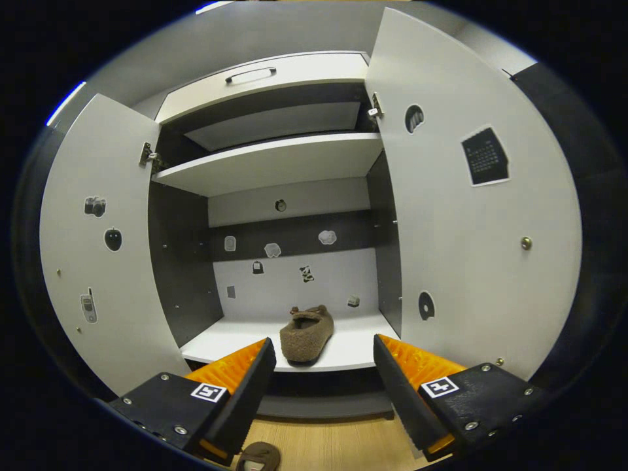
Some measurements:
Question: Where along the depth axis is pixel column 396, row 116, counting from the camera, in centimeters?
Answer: About 22.8 cm.

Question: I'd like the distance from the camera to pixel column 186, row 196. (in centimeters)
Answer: About 50.6 cm.

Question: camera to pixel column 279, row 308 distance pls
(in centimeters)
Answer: About 61.2 cm.

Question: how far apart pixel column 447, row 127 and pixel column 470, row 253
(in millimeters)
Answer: About 126 mm.

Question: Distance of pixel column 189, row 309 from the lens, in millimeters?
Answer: About 447 mm.

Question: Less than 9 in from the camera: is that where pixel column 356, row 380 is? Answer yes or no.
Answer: No.

